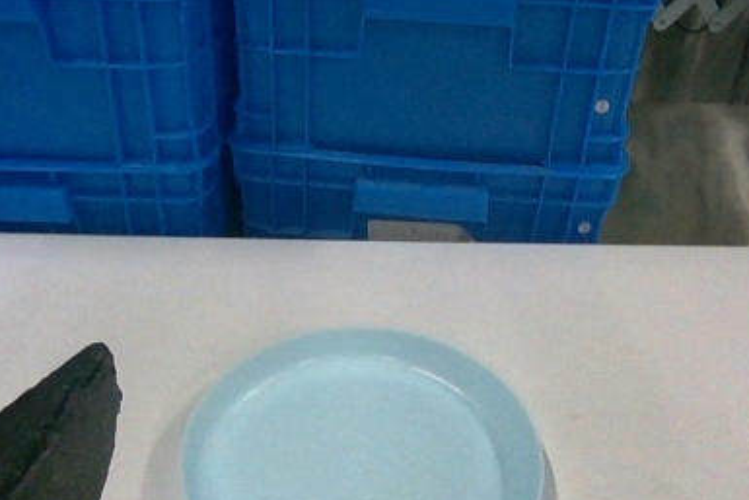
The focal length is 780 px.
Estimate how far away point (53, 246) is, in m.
0.574
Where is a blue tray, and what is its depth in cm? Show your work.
Position in the image: (362, 471)
Edges: (183, 474), (545, 474)
Apparent span = 545 − 183 = 362 px
True span ≈ 18.1 cm
Distance from the camera = focal length × true span ÷ apparent span = 780 × 18.1 ÷ 362 = 39.0 cm
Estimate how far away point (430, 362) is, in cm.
47.3
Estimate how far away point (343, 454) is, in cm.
41.5
